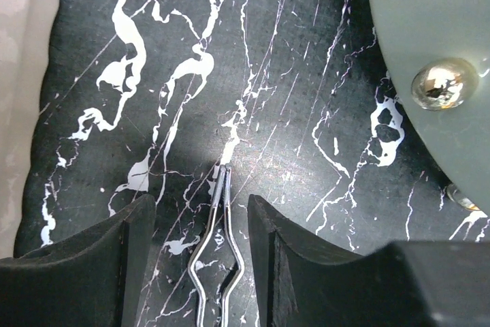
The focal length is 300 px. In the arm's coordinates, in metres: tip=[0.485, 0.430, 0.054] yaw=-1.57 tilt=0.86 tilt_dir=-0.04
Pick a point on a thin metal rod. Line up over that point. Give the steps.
Thin metal rod: pixel (239, 274)
Spot straight below the gripper: (198, 194)
Gap right in the picture: about 0.025 m
Gap up in the picture: about -0.050 m
Picture right, in the arm's axes = (cos(yaw), sin(yaw)) = (cos(-1.57), sin(-1.57)) = (0.001, -1.000)
Picture up, in the arm's axes = (-sin(yaw), cos(yaw)) = (1.000, 0.001)
Move = gap right * picture right + gap up * picture up = 0.025 * (0.001, -1.000) + (-0.050) * (1.000, 0.001) = (-0.050, -0.025) m
New position = tip + move = (0.485, 0.430) + (-0.050, -0.025) = (0.435, 0.405) m
Distance to move = sqrt((-0.050)^2 + (-0.025)^2) = 0.056 m
Lined up already (within 0.02 m)? 0.056 >= 0.02, so no
